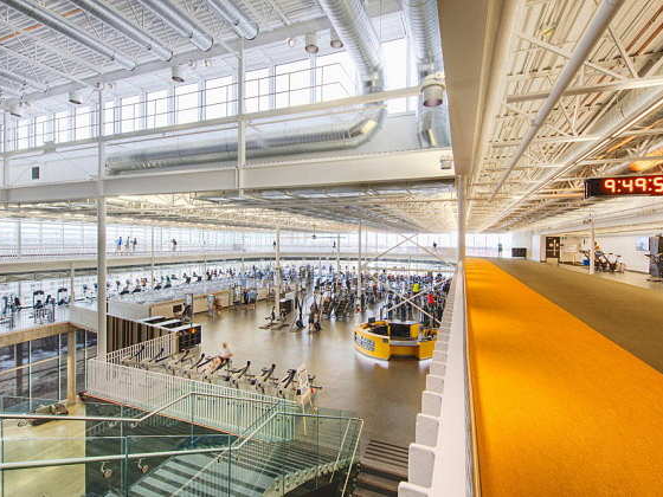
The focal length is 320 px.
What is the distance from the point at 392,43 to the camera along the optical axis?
1026cm

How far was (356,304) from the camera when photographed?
757 inches

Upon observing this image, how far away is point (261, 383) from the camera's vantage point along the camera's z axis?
831 cm

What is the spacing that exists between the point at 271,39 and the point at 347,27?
2999mm

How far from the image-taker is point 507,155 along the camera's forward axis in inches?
314

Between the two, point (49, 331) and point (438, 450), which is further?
point (49, 331)

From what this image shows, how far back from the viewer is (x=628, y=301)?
5450 mm

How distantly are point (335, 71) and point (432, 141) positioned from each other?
3.94 metres

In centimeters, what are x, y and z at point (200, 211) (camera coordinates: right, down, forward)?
(-530, -152, 1320)

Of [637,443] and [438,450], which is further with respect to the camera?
[637,443]

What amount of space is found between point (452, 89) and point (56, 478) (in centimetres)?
685

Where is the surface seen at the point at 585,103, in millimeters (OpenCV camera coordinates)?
(3953, -2256, 4828)

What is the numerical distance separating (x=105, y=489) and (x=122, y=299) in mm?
13224

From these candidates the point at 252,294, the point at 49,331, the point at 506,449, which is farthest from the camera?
the point at 252,294

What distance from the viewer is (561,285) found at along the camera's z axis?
7.43 meters

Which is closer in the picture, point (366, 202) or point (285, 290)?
point (366, 202)

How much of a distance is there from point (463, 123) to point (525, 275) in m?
8.75

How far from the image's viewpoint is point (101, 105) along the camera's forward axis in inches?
318

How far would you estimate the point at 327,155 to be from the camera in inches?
307

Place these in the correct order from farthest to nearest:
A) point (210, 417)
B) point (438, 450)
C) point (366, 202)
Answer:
point (366, 202) > point (210, 417) > point (438, 450)

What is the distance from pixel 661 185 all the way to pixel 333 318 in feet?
47.1

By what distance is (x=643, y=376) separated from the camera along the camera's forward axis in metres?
2.07

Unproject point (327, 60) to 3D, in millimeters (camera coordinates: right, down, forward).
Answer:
(-130, -6484, 11051)
